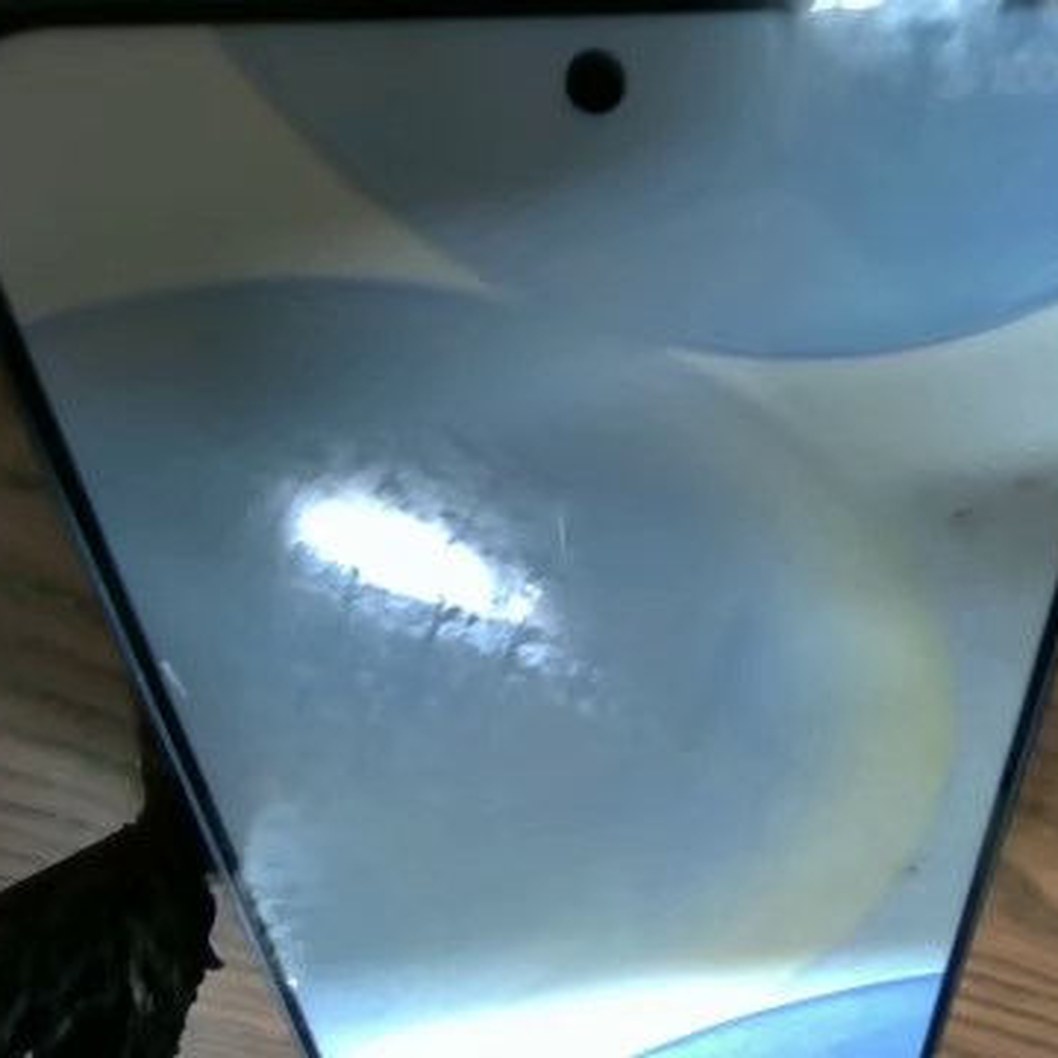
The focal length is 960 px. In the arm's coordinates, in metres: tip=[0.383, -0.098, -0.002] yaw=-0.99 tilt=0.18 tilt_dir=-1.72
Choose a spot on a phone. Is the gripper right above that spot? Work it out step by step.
Phone: at (571, 327)
Where the gripper would land: (660, 867)
Gap right in the image: about -0.006 m
Gap up in the image: about 0.057 m
Image right, in the arm's axes = (cos(yaw), sin(yaw)) = (cos(-0.99), sin(-0.99)) = (0.549, -0.836)
Image up, in the arm's axes = (-sin(yaw), cos(yaw)) = (0.836, 0.549)
Move = gap right * image right + gap up * image up = -0.006 * (0.549, -0.836) + 0.057 * (0.836, 0.549) = (0.044, 0.036) m
Target = tip + move = (0.383, -0.098) + (0.044, 0.036) = (0.427, -0.062) m
Distance to move = sqrt(0.044^2 + 0.036^2) = 0.057 m
Lined up (within 0.02 m)? 0.057 >= 0.02, so no
